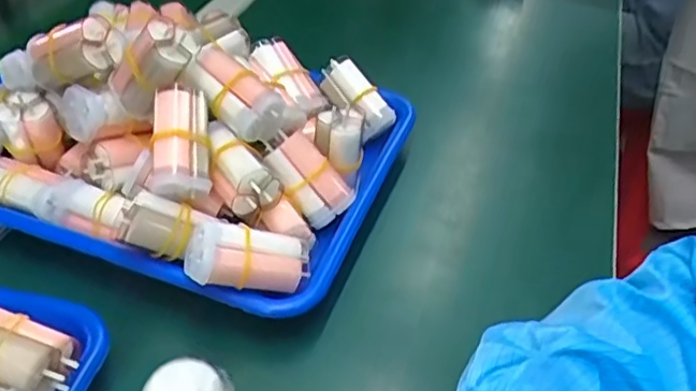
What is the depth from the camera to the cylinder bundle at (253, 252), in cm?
37.0
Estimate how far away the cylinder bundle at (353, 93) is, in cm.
50.7
